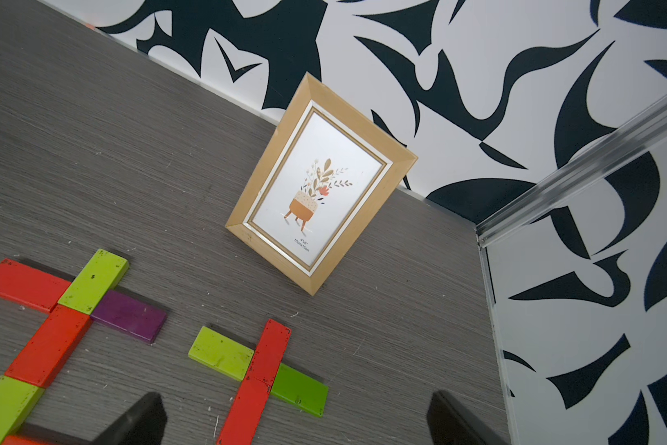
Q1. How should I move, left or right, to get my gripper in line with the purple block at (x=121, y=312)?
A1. Left, as far as I can tell.

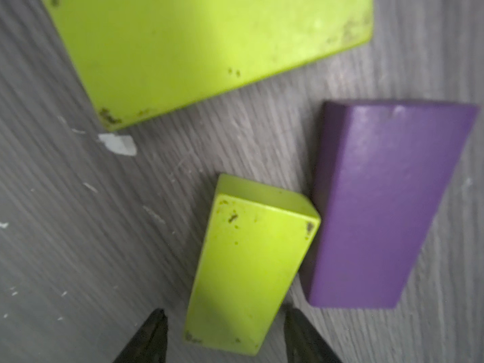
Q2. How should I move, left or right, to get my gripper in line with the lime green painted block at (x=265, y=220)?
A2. Right, as far as I can tell.

